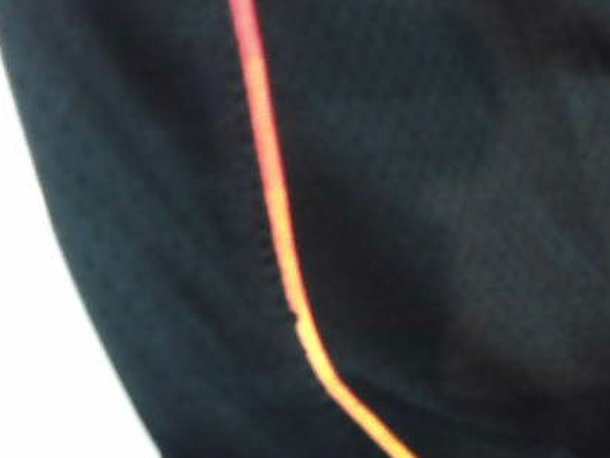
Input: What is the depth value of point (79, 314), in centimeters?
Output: 11.0
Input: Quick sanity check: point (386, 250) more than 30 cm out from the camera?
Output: No
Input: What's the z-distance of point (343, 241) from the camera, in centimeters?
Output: 12.1
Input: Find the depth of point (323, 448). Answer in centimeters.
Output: 11.7
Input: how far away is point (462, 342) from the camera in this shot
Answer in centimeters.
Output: 12.4
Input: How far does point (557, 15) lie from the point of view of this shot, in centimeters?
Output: 12.5
